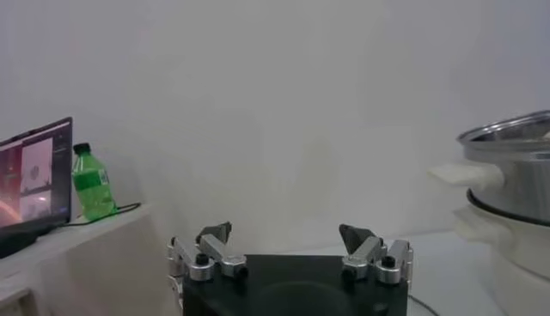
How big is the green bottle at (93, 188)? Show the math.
True span ≈ 16.3 cm
Opposite edges: (79, 143), (102, 215)
Span in pixels = √((102 - 79)² + (215 - 143)²) = 76 px
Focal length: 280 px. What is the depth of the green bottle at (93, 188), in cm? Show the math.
Depth = focal length × true span / span in pixels = 280 × 16.3 / 76 = 60.1 cm
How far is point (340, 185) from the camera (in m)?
0.645
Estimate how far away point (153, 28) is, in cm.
74.1
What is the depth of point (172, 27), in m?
0.725
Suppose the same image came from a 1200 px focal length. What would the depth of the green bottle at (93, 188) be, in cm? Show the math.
Depth = focal length × true span / span in pixels = 1200 × 16.3 / 76 = 257.4 cm
